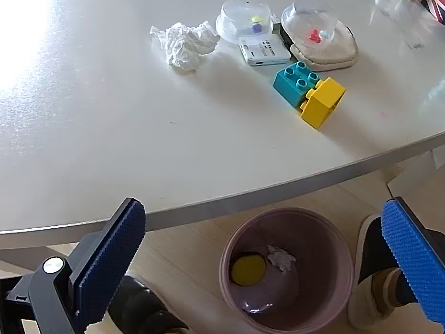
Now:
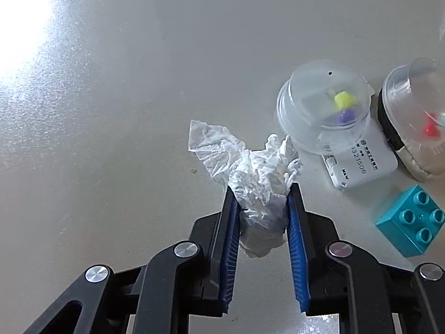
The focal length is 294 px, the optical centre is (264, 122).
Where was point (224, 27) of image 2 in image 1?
out of view
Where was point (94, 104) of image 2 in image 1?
[107, 19]
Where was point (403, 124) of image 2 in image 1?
[292, 31]
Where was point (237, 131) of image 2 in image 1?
[191, 34]
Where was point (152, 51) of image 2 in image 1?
out of view
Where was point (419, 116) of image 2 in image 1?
[304, 29]
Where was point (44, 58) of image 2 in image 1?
out of view
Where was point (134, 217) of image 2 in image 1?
[123, 68]
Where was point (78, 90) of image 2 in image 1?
[97, 13]
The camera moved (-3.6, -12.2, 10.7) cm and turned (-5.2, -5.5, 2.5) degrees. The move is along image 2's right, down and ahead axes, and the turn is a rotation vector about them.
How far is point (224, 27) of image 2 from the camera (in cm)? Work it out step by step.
Same point in image 1: out of view, so can't triangulate
Depth ≈ 22.8 cm
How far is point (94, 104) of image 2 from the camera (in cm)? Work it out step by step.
Same point in image 1: (107, 19)
Lens distortion: too large to triangulate
Depth ≈ 18.2 cm
